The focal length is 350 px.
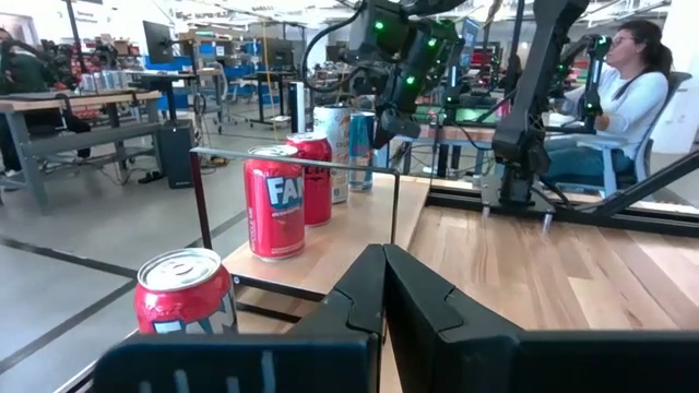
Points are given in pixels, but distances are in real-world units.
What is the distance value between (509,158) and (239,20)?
16.571ft

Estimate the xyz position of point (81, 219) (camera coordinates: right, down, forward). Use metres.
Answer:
(-2.088, 0.158, 2.701)

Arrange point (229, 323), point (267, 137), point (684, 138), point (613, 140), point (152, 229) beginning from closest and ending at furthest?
point (229, 323) < point (613, 140) < point (152, 229) < point (684, 138) < point (267, 137)

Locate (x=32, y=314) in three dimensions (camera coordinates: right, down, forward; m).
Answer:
(-1.536, 0.555, 1.682)

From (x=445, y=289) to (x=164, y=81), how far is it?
4463 mm

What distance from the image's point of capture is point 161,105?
400.9 centimetres

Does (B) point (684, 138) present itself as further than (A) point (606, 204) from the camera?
Yes

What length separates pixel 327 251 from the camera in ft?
1.42

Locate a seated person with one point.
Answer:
(617,98)

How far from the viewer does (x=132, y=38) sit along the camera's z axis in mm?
4381

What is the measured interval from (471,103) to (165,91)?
332.6 centimetres

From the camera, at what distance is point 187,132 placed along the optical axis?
11.382 feet

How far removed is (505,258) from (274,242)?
1.100ft

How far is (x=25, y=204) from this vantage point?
9.641ft

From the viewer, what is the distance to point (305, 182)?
46.4 centimetres

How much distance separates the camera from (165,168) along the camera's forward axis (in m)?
3.42

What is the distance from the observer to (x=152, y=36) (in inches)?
153.28
